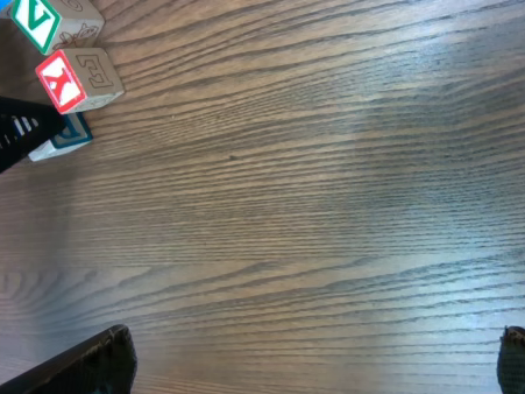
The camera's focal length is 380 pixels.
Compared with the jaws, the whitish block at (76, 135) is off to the left.
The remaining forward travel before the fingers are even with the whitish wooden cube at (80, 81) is 6.3 in.
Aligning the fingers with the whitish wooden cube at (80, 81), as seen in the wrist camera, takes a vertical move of 1.9 in up.
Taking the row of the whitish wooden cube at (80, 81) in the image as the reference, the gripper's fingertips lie below it.
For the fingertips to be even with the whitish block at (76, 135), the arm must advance 7.4 in.
